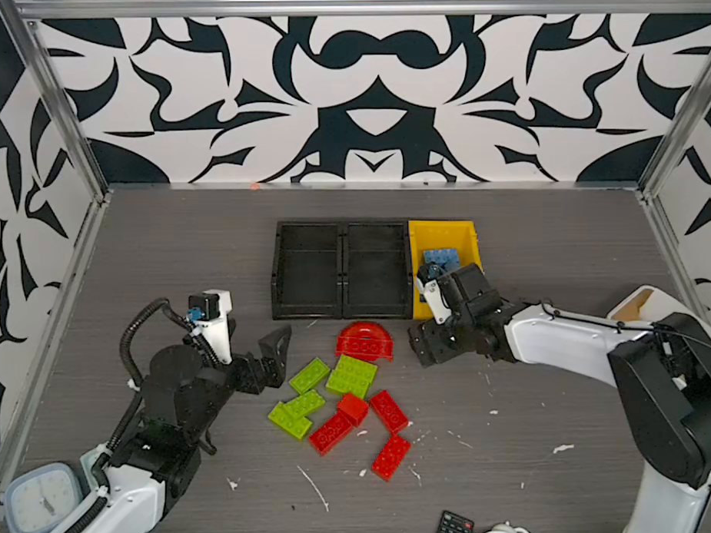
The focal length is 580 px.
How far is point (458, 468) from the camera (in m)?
0.876
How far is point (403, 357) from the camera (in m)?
0.990
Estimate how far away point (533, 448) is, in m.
0.885
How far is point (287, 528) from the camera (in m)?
0.816
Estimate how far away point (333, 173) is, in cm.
127.6
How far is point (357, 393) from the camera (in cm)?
92.6
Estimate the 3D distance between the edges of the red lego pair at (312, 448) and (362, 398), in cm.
10.7
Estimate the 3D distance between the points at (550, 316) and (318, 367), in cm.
42.7
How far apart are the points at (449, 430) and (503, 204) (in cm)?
53.7
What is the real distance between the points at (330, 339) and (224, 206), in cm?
39.8
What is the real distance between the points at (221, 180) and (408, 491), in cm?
74.6
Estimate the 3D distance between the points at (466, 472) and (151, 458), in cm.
47.1
